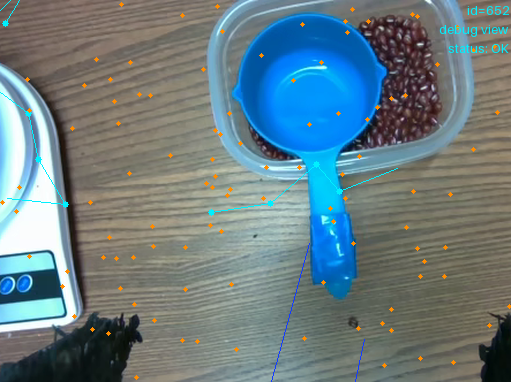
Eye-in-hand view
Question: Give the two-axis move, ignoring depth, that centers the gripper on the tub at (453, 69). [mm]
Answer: 88 millimetres right; 52 millimetres up

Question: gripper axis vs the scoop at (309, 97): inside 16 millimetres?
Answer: no

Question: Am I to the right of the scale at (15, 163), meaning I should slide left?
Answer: yes

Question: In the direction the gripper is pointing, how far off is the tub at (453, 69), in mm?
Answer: 177 millimetres

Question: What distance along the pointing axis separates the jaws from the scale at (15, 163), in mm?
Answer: 186 millimetres

